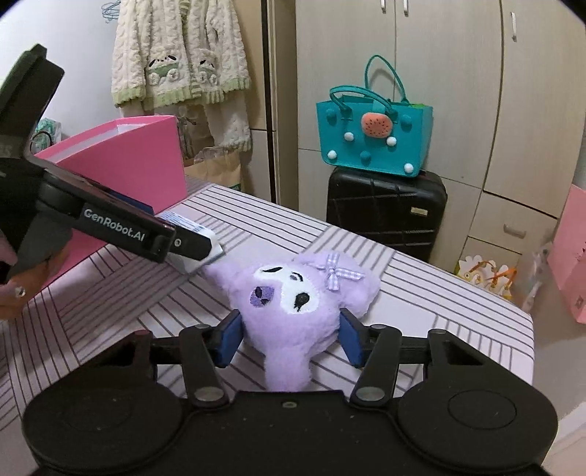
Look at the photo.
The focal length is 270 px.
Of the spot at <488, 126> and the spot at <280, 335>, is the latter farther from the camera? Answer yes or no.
No

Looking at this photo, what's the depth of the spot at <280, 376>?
12.0 centimetres

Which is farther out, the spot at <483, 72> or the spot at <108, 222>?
The spot at <483, 72>

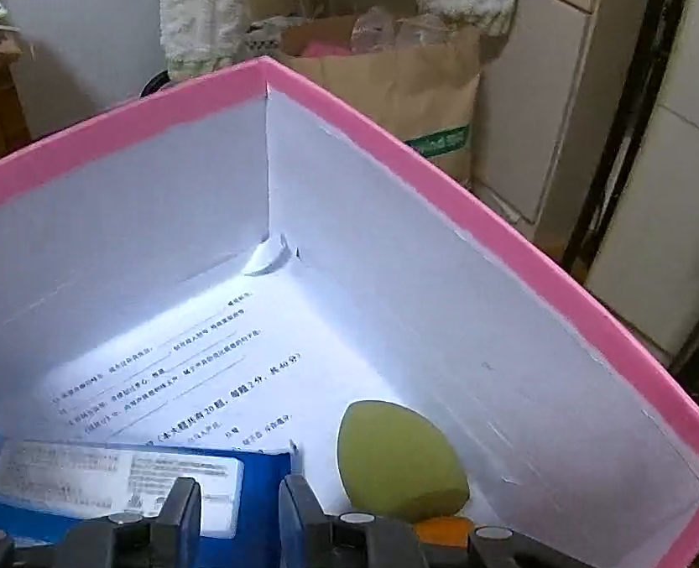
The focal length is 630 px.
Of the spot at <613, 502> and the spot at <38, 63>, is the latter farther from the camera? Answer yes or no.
Yes

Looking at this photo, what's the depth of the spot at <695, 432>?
13.0 centimetres

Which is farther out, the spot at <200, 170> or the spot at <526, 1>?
The spot at <526, 1>

